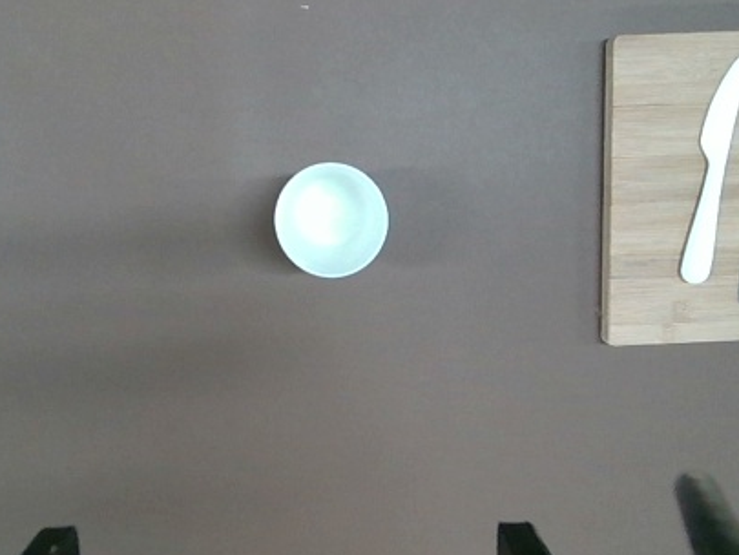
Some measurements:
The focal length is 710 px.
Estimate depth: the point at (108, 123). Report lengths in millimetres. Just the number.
528
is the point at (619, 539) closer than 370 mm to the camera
no
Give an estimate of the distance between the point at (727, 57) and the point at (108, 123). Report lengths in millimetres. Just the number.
467
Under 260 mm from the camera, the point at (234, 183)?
no
